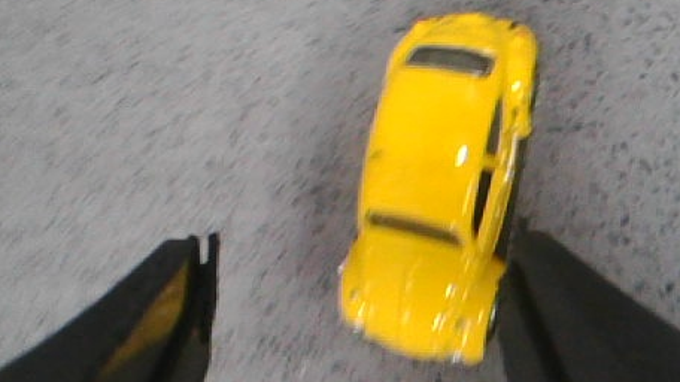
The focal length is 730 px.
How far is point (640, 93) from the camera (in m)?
0.23
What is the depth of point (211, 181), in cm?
27.6
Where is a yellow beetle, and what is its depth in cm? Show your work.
Pixel: (421, 272)
Edge pixels: (405, 353), (476, 13)
Size in pixels = sqrt((476 - 405)**2 + (353 - 13)**2) = 347 px
Actual size ~ 10.8 cm
Distance from the camera = focal length * actual size / size in pixels = 730 * 10.8 / 347 = 22.7 cm
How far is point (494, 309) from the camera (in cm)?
21.8
